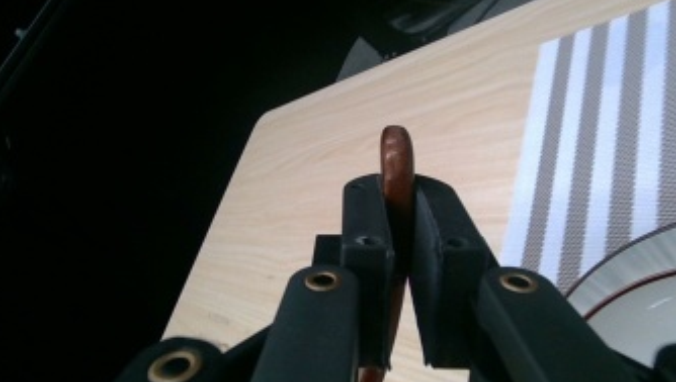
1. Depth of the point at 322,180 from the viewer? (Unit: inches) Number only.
18.8
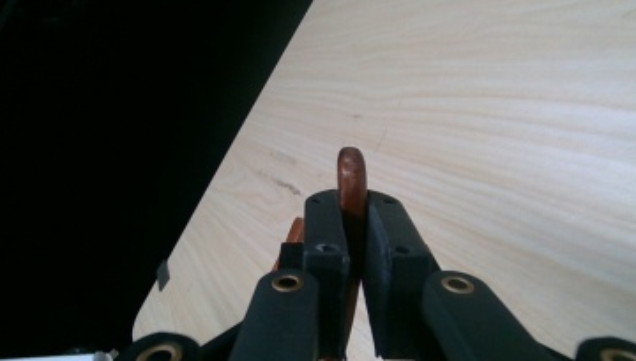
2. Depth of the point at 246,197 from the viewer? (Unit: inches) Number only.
16.3
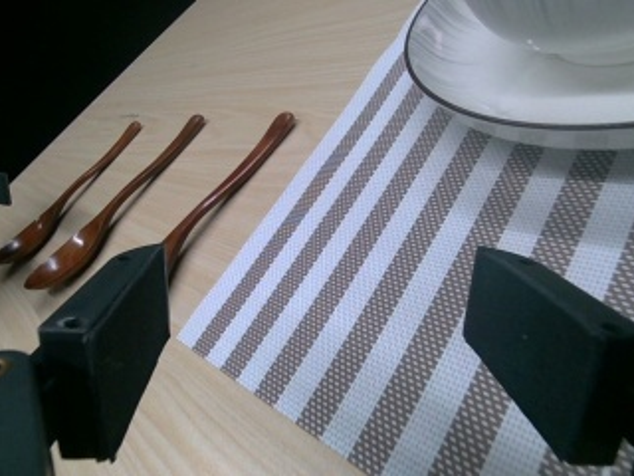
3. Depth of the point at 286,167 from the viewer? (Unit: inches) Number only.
9.8
